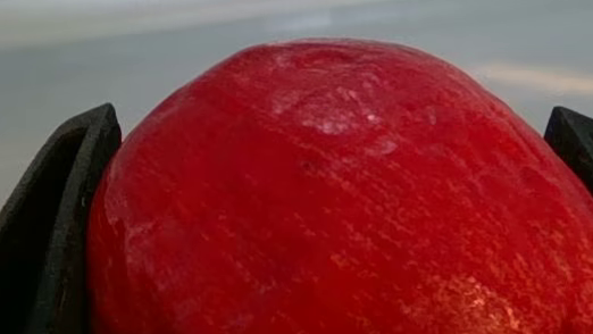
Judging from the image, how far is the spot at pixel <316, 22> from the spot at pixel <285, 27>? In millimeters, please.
12 mm
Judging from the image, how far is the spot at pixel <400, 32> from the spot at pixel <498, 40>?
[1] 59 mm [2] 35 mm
2
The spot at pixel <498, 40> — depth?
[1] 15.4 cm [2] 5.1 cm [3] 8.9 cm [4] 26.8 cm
4
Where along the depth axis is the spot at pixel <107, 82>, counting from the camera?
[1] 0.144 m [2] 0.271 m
2
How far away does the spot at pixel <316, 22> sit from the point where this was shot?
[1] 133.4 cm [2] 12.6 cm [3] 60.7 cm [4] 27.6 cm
4
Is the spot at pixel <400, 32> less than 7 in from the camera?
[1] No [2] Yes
1
